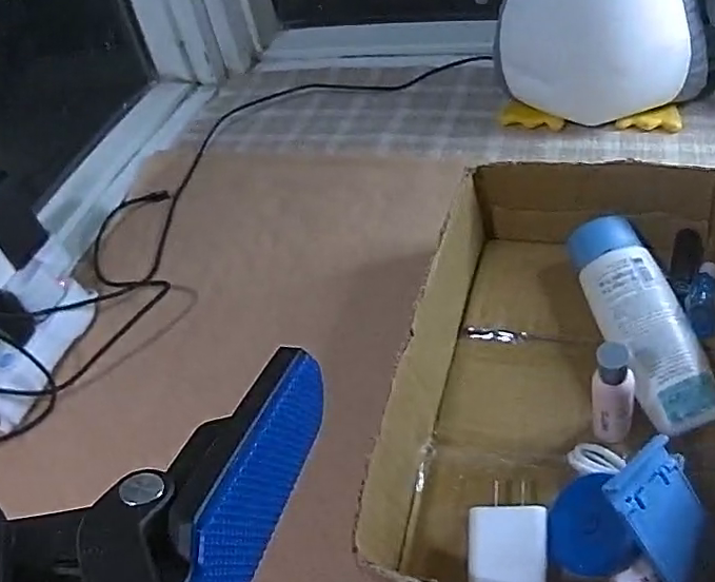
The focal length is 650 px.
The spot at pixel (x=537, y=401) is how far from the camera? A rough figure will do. Maybe 35 cm.
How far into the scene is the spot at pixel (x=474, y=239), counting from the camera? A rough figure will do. Close to 41 cm.
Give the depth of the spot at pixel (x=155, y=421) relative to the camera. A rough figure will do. Its depth is about 41 cm.
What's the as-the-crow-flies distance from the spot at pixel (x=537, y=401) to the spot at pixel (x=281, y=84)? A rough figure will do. Looks like 46 cm.
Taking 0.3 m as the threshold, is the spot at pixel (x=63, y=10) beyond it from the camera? yes
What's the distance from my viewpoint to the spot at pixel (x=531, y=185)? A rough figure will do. It's 40 cm away.
